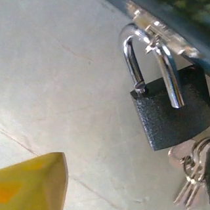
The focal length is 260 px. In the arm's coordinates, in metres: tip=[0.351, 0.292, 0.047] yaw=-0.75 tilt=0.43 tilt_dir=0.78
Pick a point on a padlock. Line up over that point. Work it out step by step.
Padlock: pixel (172, 104)
Going straight down, the gripper lands at: (136, 139)
Gap right in the image ≈ 0.015 m
Gap up in the image ≈ 0.021 m
Image right, in the arm's axes = (cos(yaw), sin(yaw)) = (cos(-0.75), sin(-0.75)) = (0.732, -0.682)
Image up, in the arm's axes = (-sin(yaw), cos(yaw)) = (0.682, 0.732)
Move = gap right · image right + gap up · image up = 0.015 · (0.732, -0.682) + 0.021 · (0.682, 0.732) = (0.025, 0.005) m
Target = tip + move = (0.351, 0.292) + (0.025, 0.005) = (0.376, 0.297) m
Length of the move = √(0.025² + 0.005²) = 0.025 m
Already lined up (within 0.02 m)? 0.025 ≥ 0.02, so no
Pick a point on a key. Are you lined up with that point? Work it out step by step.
Key: pixel (192, 170)
Going straight down, the gripper lands at: (136, 139)
Gap right in the image ≈ 0.028 m
Gap up in the image ≈ -0.017 m
Image right, in the arm's axes = (cos(yaw), sin(yaw)) = (cos(-0.75), sin(-0.75)) = (0.732, -0.682)
Image up, in the arm's axes = (-sin(yaw), cos(yaw)) = (0.682, 0.732)
Move = gap right · image right + gap up · image up = 0.028 · (0.732, -0.682) + (-0.017) · (0.682, 0.732) = (0.009, -0.032) m
Target = tip + move = (0.351, 0.292) + (0.009, -0.032) = (0.360, 0.260) m
Length of the move = √(0.009² + (-0.032)²) = 0.033 m
Lined up (within 0.02 m)? 0.033 ≥ 0.02, so no
